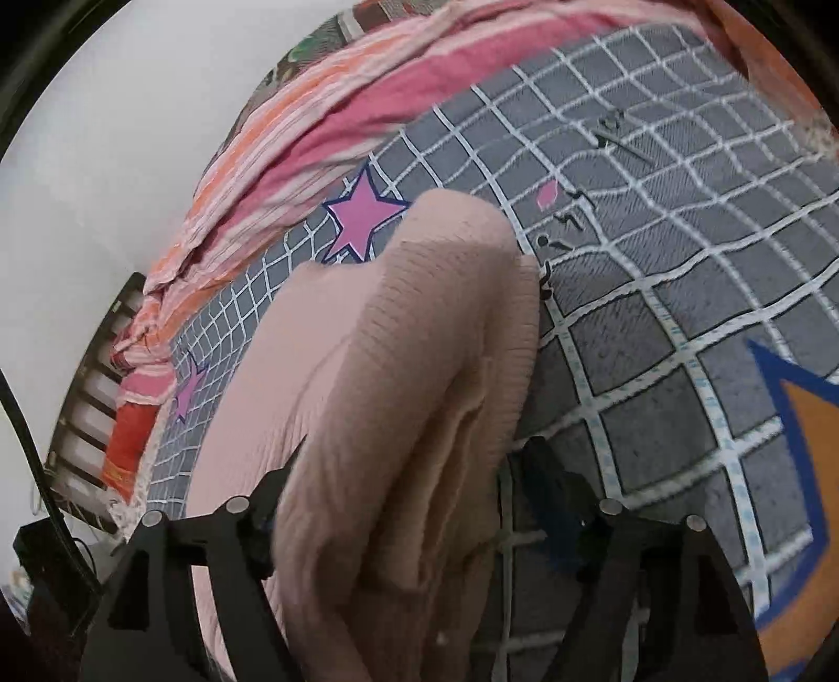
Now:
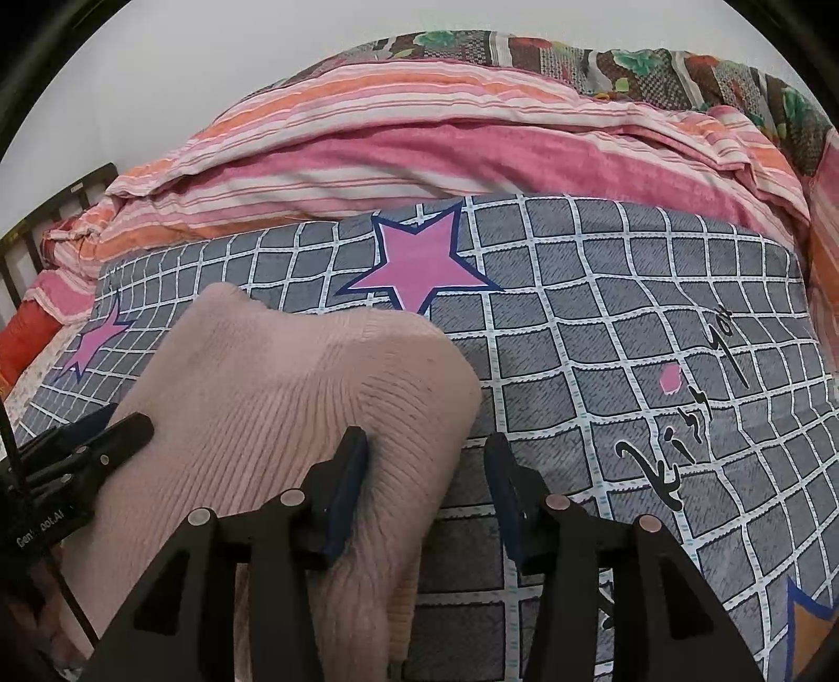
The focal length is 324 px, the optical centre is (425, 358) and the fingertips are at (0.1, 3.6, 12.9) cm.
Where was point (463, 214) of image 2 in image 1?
[371, 167]
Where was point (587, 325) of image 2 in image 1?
[476, 193]
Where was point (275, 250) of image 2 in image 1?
[276, 261]
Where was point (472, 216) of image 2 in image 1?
[377, 165]
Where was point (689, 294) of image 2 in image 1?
[570, 116]
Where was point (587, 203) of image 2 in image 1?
[447, 103]
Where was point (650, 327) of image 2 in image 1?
[525, 163]
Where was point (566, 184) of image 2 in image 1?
[431, 98]
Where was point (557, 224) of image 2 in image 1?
[432, 132]
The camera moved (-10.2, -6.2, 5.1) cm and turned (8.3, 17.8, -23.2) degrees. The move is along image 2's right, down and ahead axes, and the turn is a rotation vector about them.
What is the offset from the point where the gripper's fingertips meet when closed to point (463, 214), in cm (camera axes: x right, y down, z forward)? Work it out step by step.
In image 1: (371, 167)
Lens distortion: noticeable, but triangulation still works here
Without the rotation = (371, 167) rotated by (-8.3, -17.8, 23.2) degrees = (343, 190)
Disparity in x = 343 - 463 = -120 px
Pixels from centre = 343 - 425 = -82 px
Depth = (focal length × move right - pixels from centre × move ahead) / disparity = (324 × (-10.2) - (-82) × 5.1) / (-120) = (-3304.8 - (-418.2)) / (-120) = -2886.6 / (-120) = 24.1 cm
Right of the camera ≈ 3.0 cm
Down from the camera ≈ -11.5 cm
From the fingertips = (right, down, depth) - fingertips = (3.0, -11.5, 24.1) - (0.1, 3.6, 12.9) = (2.9, -15.1, 11.2) cm
If I closed now, would that point be between the fingertips? no
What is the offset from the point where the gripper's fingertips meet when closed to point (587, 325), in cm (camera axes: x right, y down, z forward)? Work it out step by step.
In image 1: (476, 193)
Lens distortion: noticeable, but triangulation still works here
Without the rotation = (476, 193) rotated by (-8.3, -17.8, 23.2) degrees = (424, 262)
Disparity in x = 424 - 587 = -163 px
Pixels from centre = 424 - 425 = -1 px
Depth = (focal length × move right - pixels from centre × move ahead) / disparity = (324 × (-10.2) - (-1) × 5.1) / (-163) = (-3304.8 - (-5.1)) / (-163) = -3299.7 / (-163) = 20.2 cm
Right of the camera ≈ 11.1 cm
Down from the camera ≈ -2.2 cm
From the fingertips = (right, down, depth) - fingertips = (11.1, -2.2, 20.2) - (0.1, 3.6, 12.9) = (11.0, -5.8, 7.3) cm
If I closed now, would that point be between the fingertips? no
